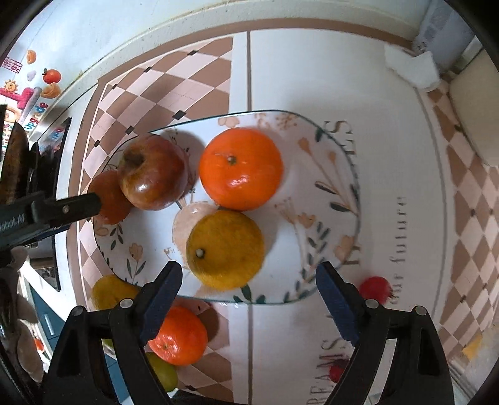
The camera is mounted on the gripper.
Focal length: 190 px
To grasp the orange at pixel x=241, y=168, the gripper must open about 5.8 centimetres.
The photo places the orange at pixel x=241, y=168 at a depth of 12.0 centimetres.
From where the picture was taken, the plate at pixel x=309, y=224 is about 15.4 centimetres away.
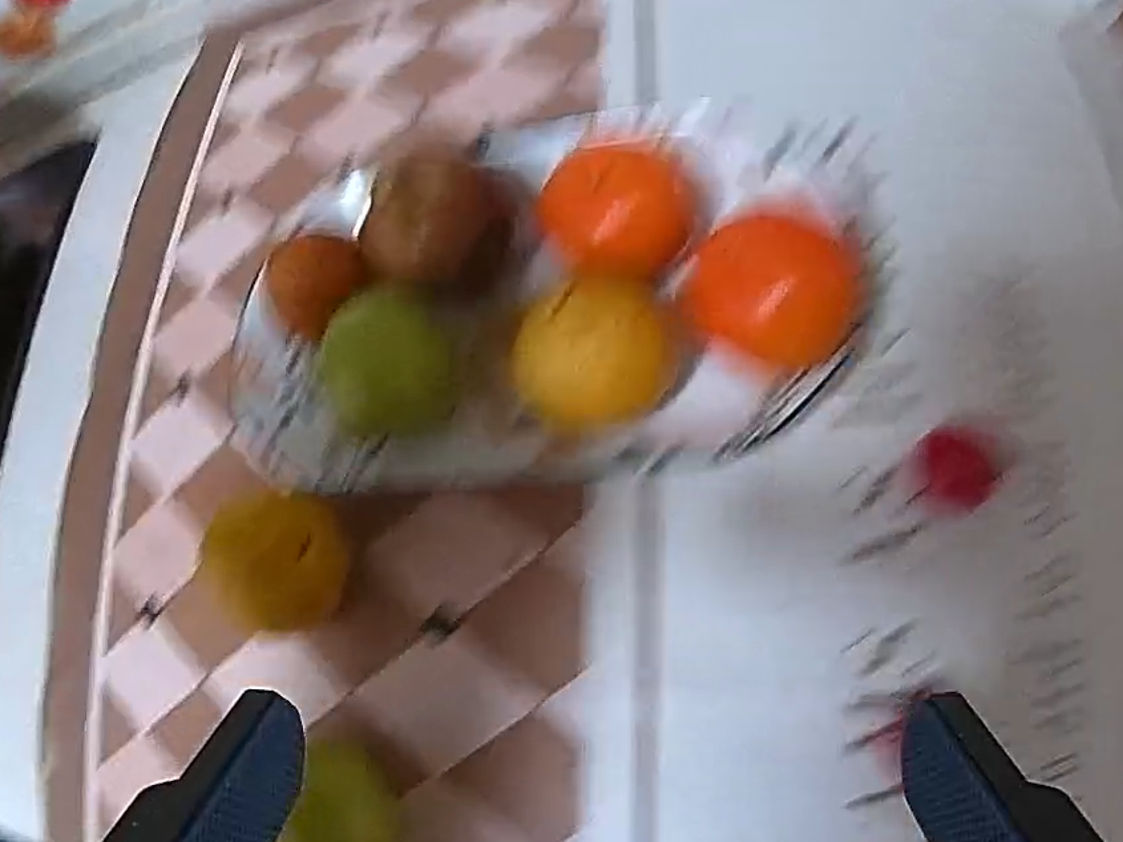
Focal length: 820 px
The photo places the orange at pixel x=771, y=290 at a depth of 26.3 centimetres.
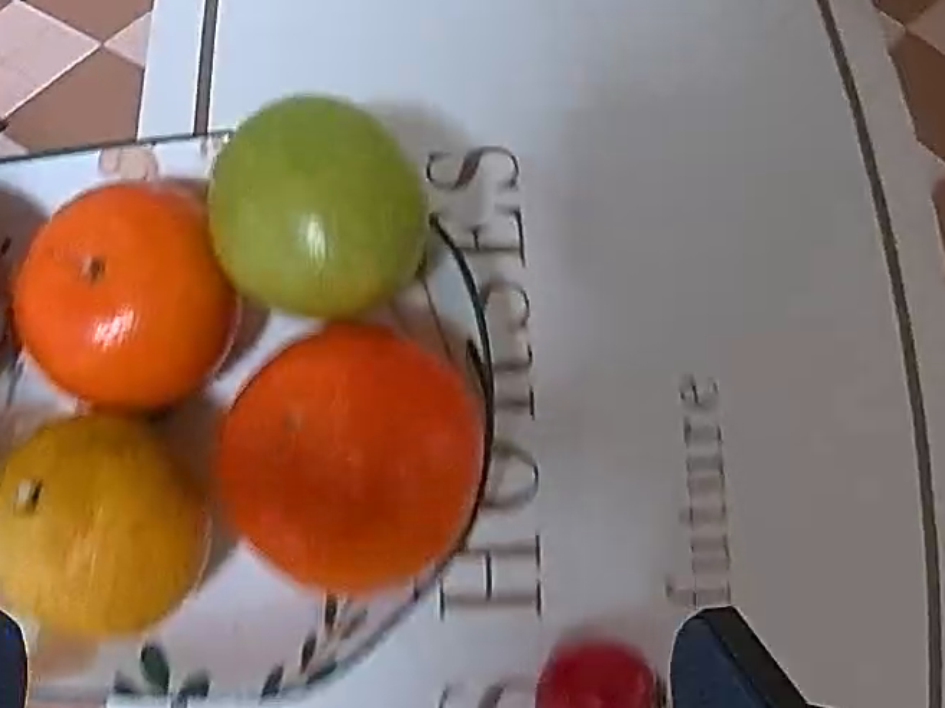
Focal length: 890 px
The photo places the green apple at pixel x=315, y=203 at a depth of 19.4 centimetres.
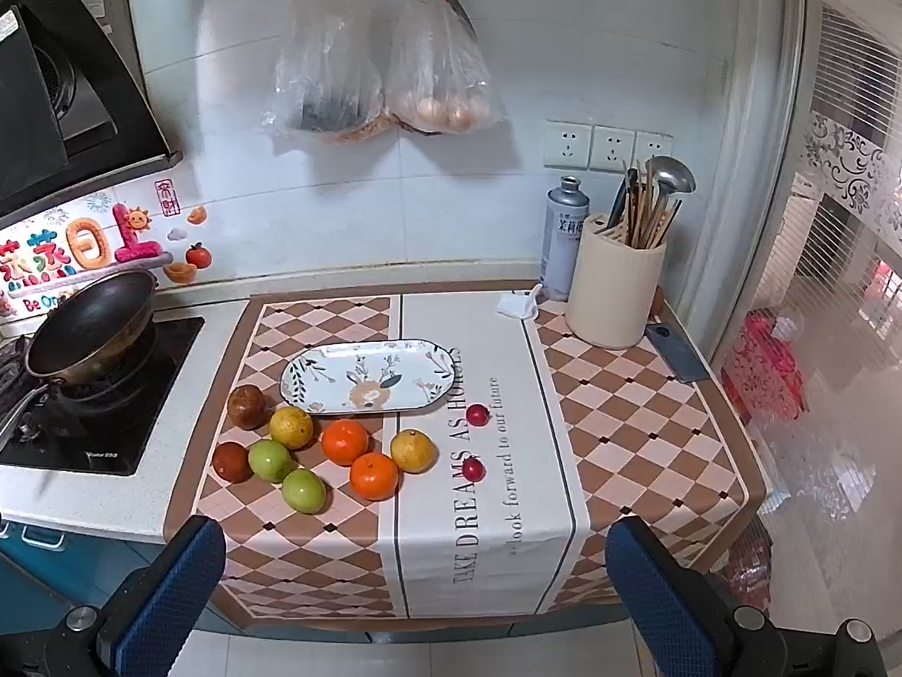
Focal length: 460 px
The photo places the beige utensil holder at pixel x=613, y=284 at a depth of 68.3 centimetres.
